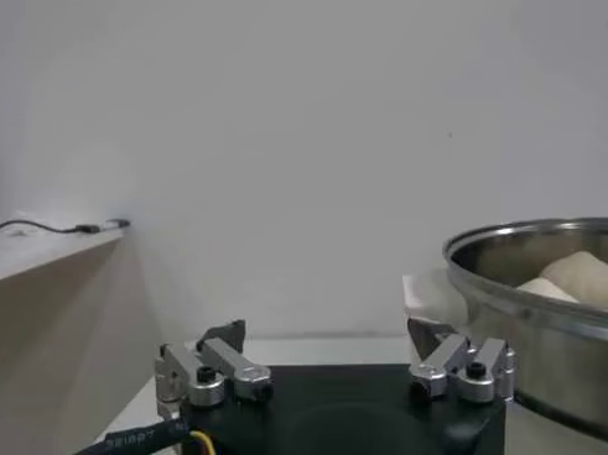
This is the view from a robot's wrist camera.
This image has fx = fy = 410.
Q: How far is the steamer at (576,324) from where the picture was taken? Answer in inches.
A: 8.3 inches.
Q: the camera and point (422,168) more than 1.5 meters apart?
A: No.
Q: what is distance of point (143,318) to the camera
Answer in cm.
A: 74.4 centimeters.
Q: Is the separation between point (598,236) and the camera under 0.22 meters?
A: No.
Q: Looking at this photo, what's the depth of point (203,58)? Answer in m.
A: 0.647 meters.
